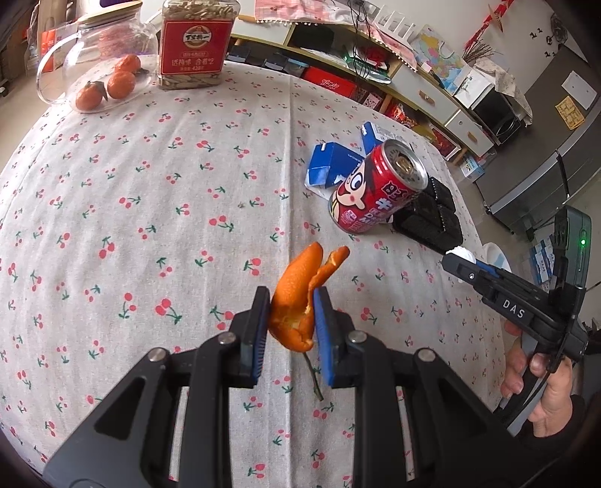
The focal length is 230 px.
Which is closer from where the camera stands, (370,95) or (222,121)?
(222,121)

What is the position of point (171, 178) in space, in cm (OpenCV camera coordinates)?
(-9.9, -4.8, 17.0)

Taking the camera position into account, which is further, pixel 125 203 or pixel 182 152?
pixel 182 152

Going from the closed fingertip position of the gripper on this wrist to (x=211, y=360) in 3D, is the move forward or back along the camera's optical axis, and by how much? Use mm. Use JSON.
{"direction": "back", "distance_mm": 66}

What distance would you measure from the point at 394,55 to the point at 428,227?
3.692 feet

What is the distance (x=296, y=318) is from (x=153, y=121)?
0.23 m

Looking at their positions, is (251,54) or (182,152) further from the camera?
(251,54)

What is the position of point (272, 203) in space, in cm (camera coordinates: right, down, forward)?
(-1.5, -2.8, 19.3)

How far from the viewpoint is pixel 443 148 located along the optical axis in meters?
1.26

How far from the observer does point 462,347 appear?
20.1cm

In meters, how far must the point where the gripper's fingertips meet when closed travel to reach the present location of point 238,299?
0.04

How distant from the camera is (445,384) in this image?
0.05 m

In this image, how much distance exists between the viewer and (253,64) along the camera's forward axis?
84.6 cm

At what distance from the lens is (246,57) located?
0.78 metres

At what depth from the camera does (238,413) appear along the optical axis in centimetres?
11.1

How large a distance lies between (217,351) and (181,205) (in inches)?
5.07

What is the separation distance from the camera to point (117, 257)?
0.13 meters

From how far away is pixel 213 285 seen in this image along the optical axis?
0.15 m

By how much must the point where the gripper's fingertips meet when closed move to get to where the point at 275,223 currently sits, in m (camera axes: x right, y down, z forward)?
(-0.012, -0.045, 0.054)

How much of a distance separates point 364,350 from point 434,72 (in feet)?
5.11

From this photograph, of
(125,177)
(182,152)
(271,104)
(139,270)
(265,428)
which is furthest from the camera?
(271,104)

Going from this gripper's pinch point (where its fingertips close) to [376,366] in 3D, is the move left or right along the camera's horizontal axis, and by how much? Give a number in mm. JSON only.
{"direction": "right", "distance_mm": 28}

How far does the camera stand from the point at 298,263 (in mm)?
131

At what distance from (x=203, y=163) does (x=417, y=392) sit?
0.21 meters

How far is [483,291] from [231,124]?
0.29 metres

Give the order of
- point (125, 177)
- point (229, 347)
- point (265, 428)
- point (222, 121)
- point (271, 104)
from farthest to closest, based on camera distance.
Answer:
point (271, 104)
point (222, 121)
point (125, 177)
point (265, 428)
point (229, 347)

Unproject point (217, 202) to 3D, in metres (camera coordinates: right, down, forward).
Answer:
(-0.058, -0.027, 0.176)
